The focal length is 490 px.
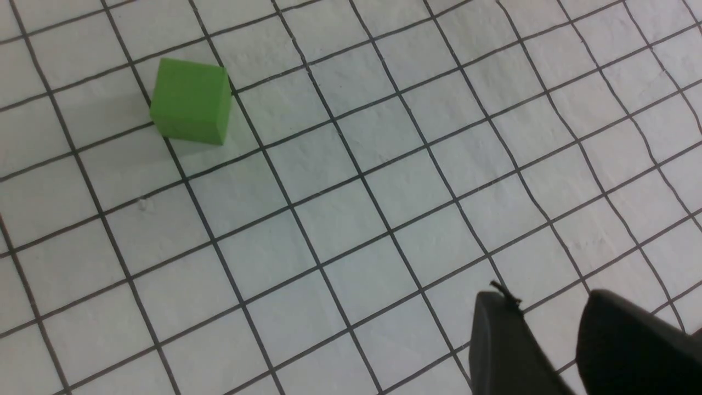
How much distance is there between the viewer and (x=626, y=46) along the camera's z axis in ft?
1.24

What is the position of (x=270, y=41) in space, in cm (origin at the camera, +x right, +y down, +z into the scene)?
(-5.4, -10.5, 31.9)

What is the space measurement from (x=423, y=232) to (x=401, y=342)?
0.223 feet

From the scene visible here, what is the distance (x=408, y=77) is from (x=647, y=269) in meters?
0.20

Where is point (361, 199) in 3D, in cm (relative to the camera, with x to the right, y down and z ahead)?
(0.4, -0.3, 31.0)

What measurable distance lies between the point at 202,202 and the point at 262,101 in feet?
0.24

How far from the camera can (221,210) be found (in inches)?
11.49

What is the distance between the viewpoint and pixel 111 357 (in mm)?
264

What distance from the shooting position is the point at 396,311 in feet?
0.97

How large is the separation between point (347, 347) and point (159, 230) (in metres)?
0.13

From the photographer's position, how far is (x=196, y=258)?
0.929ft

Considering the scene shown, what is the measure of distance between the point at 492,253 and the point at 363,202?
0.291 feet

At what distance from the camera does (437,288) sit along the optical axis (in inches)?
11.98

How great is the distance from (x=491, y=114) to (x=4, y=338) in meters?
0.32

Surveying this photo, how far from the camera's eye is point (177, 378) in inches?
10.53

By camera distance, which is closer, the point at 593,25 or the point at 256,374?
the point at 256,374

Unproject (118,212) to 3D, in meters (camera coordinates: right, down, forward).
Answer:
(-0.133, 0.005, 0.280)

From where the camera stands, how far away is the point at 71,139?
0.928ft

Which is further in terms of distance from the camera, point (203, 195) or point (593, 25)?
point (593, 25)

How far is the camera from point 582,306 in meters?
0.32

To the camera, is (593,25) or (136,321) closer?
(136,321)
